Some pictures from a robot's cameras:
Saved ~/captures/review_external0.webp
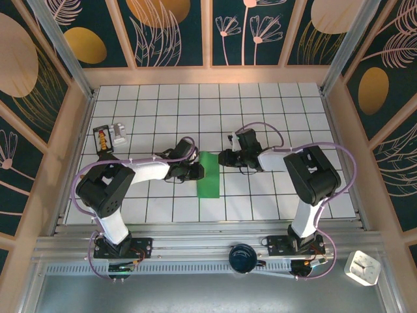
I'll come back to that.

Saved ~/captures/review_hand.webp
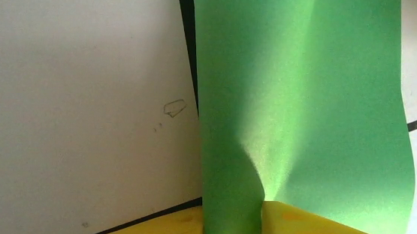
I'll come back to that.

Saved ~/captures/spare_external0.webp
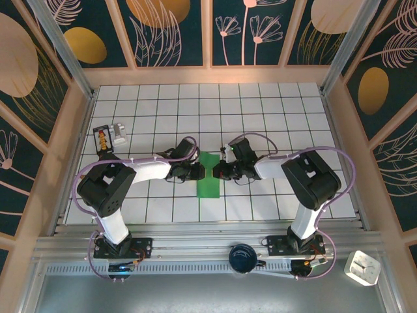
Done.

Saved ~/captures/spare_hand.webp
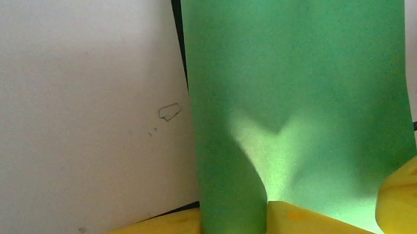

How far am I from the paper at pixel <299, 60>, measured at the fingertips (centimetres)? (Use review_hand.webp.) 5.3
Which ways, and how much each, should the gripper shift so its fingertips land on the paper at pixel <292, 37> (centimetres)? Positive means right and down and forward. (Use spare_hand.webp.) (+1.7, -5.1, +2.1)
